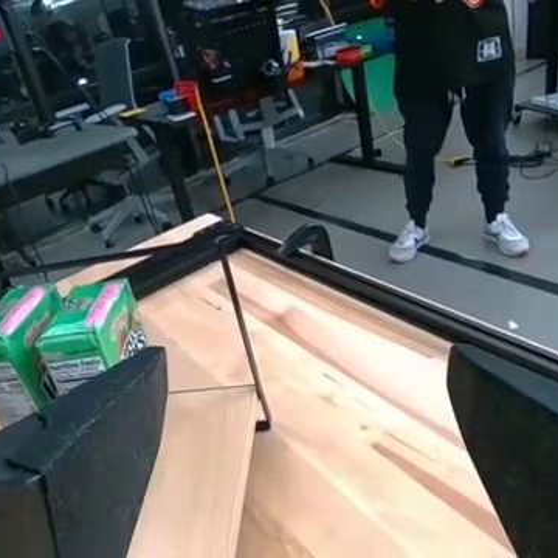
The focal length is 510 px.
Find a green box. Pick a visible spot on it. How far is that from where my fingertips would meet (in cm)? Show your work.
Where the fingertips would meet: at (314, 365), depth ≈ 10.9 cm
Green box: at (92, 338), depth ≈ 31.1 cm
Ahead = object depth − fingertip depth = 31.1 − 10.9 = 20.2 cm
Right of the fingertips ≈ -11.7 cm
Down from the fingertips ≈ 1.8 cm
Straight-line distance = √(ahead² + right² + down²) = √(20.2² + (-11.7)² + 1.8²) = 23.4 cm
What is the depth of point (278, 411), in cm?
45.3
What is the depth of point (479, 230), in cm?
234.9
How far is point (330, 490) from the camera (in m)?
0.372
